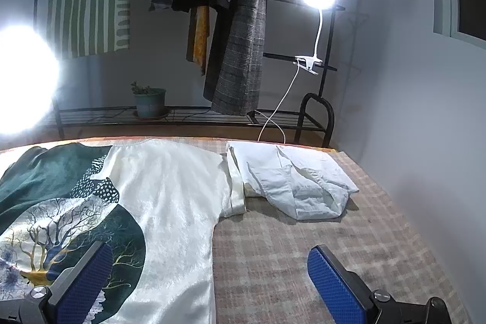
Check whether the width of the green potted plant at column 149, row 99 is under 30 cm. yes
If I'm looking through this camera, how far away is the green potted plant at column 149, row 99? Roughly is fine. 99 cm
